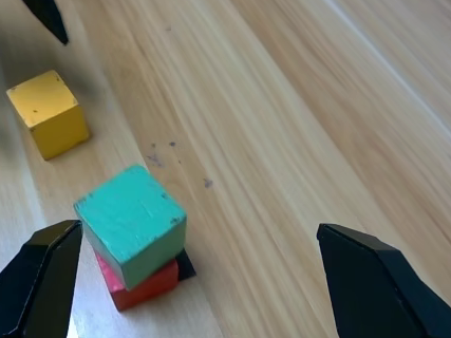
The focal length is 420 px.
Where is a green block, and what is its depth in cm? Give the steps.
Pixel: (134, 222)
Edge pixels: (104, 184), (164, 263)
Size in the image = √((164 − 104)² + (263 − 184)²) = 99 px
True size ≈ 5.2 cm
Depth = focal length × true size / size in the image = 420 × 5.2 / 99 = 22.1 cm
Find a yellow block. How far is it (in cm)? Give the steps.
Pixel: (42, 100)
Edge pixels: (31, 79), (70, 147)
Size in the image = √((70 − 31)² + (147 − 79)²) = 78 px
True size ≈ 5.5 cm
Depth = focal length × true size / size in the image = 420 × 5.5 / 78 = 29.6 cm
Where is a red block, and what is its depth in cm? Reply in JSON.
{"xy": [165, 279], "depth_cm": 24.2}
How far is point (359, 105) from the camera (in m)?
0.333
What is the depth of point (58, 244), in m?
0.106
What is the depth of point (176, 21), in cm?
39.0
